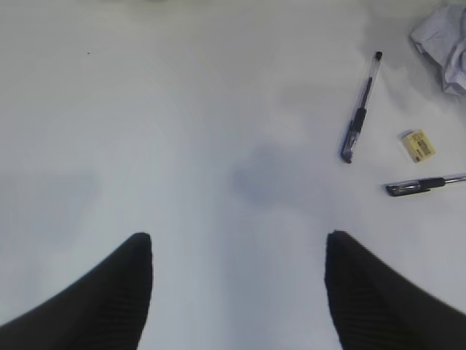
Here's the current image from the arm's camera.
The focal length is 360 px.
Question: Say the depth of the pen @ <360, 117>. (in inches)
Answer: About 15.9 inches

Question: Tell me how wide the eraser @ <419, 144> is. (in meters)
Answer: About 0.024 meters

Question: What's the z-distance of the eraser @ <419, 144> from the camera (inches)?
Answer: About 15.8 inches

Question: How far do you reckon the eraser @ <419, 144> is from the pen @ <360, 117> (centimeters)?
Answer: About 7.1 centimeters

